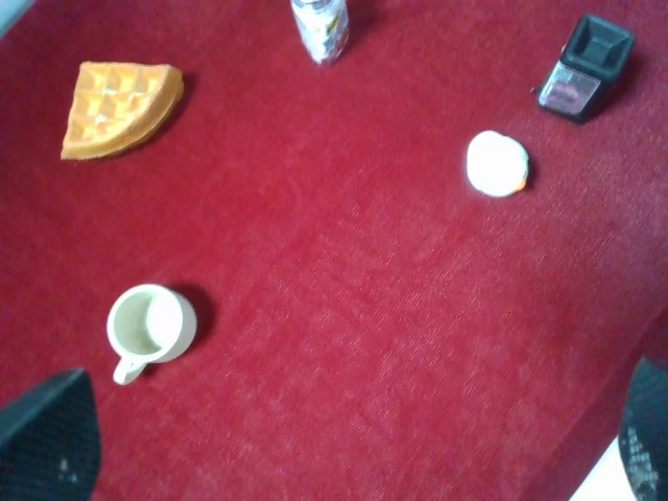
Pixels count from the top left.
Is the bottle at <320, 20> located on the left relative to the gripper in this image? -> yes
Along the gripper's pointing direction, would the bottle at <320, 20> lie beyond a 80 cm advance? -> no
